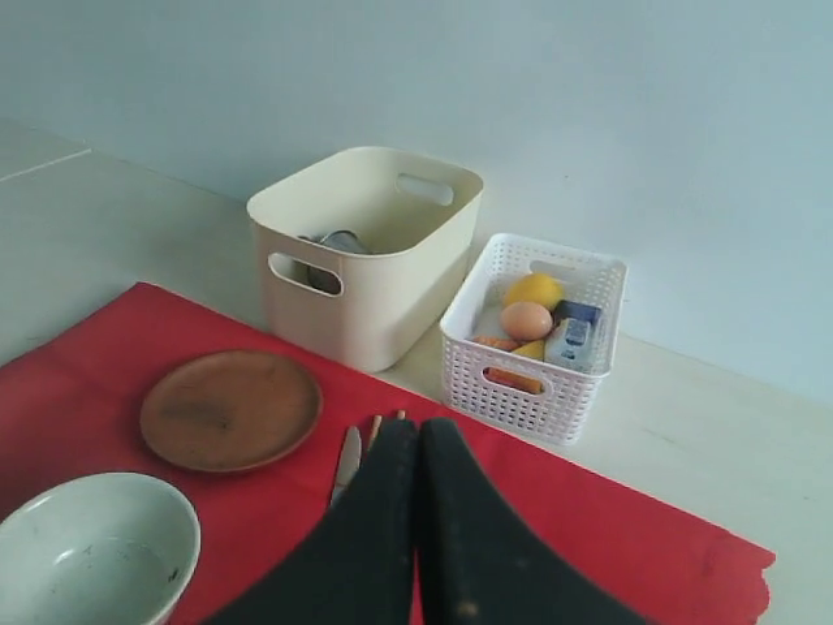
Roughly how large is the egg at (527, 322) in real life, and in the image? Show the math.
Physical size ~ 5.3 cm
Opposite edges: (500, 322), (552, 322)
Size in pixels = 552 - 500 = 52 px
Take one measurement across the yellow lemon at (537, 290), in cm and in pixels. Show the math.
Physical size ~ 5.5 cm
Opposite edges: (511, 287), (563, 293)
Size in pixels = sqrt((563 - 511)**2 + (293 - 287)**2) = 52 px
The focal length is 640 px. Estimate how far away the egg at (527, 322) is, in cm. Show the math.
Distance = focal length * physical size / size in pixels = 640 * 5.3 / 52 = 65.2 cm
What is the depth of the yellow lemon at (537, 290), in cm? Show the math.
Distance = focal length * physical size / size in pixels = 640 * 5.5 / 52 = 67.7 cm
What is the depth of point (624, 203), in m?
0.654
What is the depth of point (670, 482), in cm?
54.4
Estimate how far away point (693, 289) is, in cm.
66.0
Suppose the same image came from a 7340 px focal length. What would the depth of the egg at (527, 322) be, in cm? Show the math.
Distance = focal length * physical size / size in pixels = 7340 * 5.3 / 52 = 748.1 cm
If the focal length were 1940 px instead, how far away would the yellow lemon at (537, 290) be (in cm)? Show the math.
Distance = focal length * physical size / size in pixels = 1940 * 5.5 / 52 = 205.2 cm
